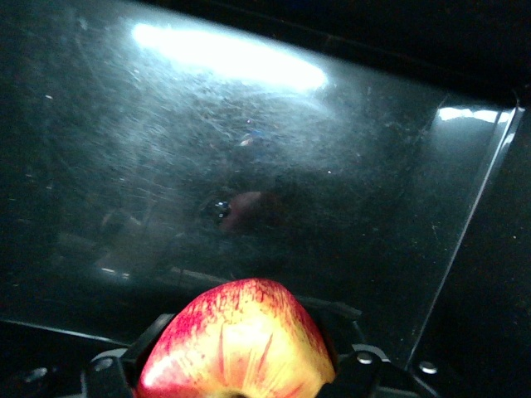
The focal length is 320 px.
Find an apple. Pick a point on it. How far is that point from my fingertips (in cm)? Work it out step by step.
Where the fingertips would meet: at (247, 324), depth ≈ 16.4 cm
Apple: at (246, 340), depth ≈ 10.6 cm
Ahead = object depth - fingertip depth = 10.6 - 16.4 = -5.8 cm
Right of the fingertips ≈ 0.3 cm
Down from the fingertips ≈ -1.7 cm
Straight-line distance = sqrt(ahead^2 + right^2 + down^2) = sqrt((-5.8)^2 + 0.3^2 + (-1.7)^2) = 6.1 cm
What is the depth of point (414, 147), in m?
0.187
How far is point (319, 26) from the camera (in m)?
0.167
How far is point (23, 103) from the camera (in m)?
0.176
